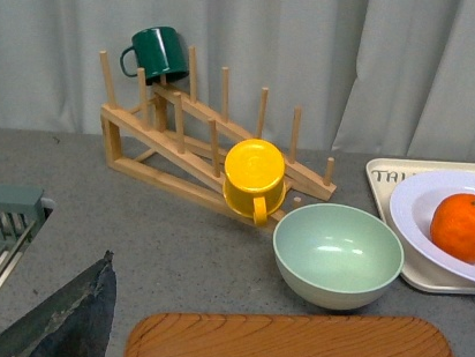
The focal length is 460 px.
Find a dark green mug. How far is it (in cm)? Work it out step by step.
Pixel: (158, 51)
Endpoints: (144, 29), (157, 80)
Size in the image = √((157 - 144)² + (80 - 29)²) = 53 px
Real size ≈ 7.3 cm
Depth = focal length · real size / size in the image = 460 · 7.3 / 53 = 63.4 cm
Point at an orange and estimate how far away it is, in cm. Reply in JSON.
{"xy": [465, 224], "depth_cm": 51.5}
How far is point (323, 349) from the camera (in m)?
0.427
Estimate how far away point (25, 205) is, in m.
0.590
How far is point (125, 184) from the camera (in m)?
0.654
